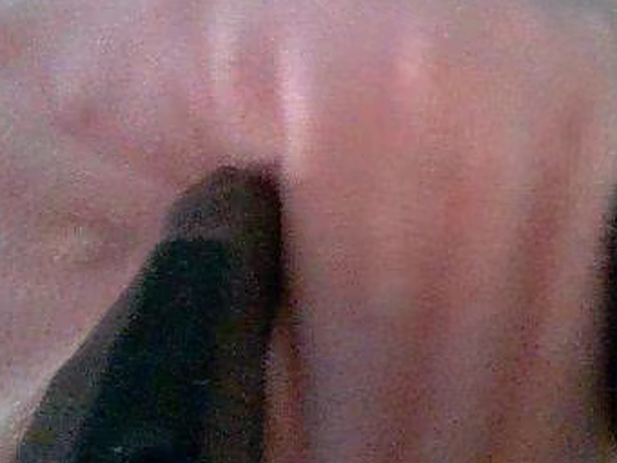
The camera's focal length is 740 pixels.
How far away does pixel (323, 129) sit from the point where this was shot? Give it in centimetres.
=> 9 centimetres.
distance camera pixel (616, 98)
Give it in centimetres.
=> 9 centimetres.
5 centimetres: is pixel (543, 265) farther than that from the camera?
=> Yes.
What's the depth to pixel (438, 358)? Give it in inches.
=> 3 inches.
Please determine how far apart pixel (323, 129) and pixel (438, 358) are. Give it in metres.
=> 0.03 metres.
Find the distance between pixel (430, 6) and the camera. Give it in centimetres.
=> 9 centimetres.
